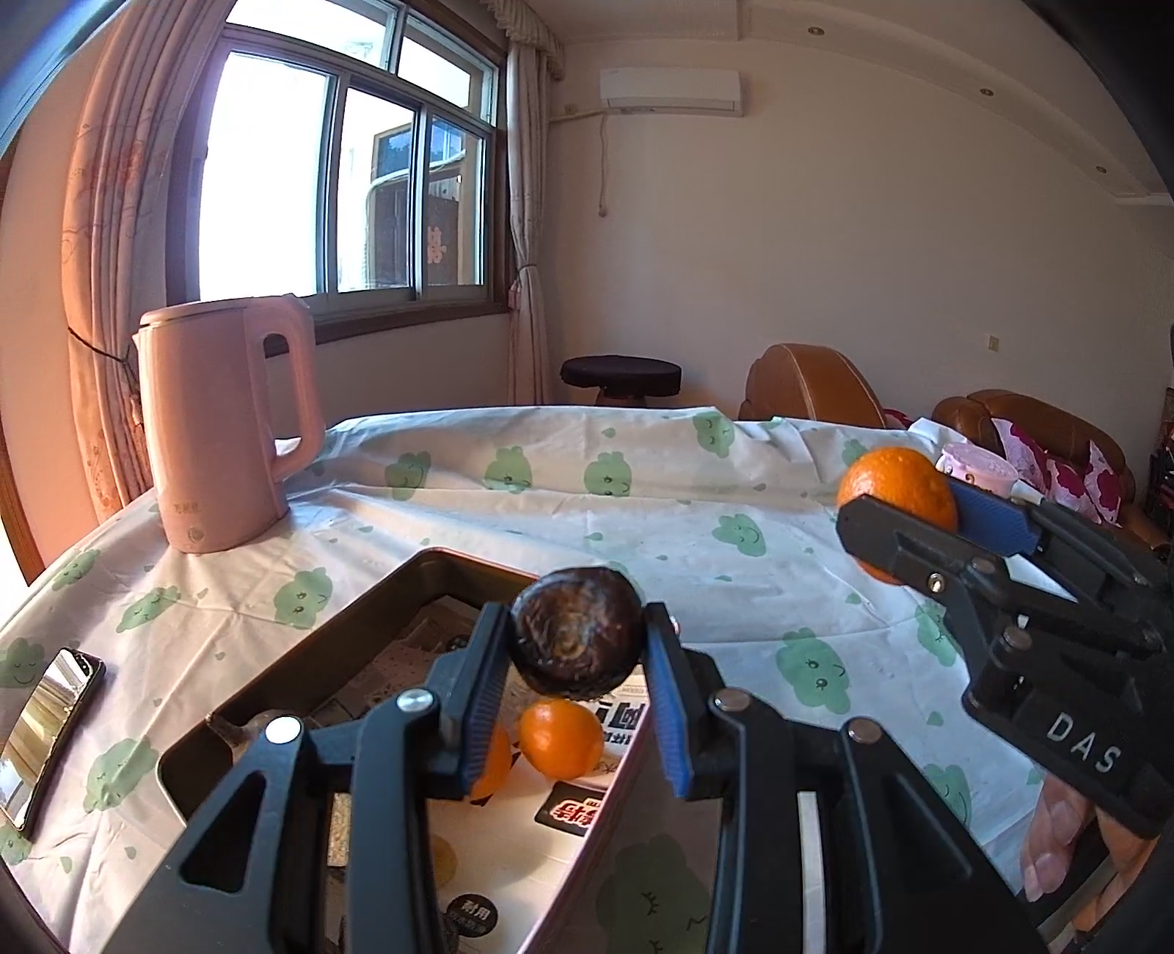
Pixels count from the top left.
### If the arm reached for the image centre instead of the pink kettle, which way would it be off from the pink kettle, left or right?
right

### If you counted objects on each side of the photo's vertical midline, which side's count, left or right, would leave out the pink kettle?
right

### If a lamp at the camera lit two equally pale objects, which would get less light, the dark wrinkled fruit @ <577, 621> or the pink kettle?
the pink kettle

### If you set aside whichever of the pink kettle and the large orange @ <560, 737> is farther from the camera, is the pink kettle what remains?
no

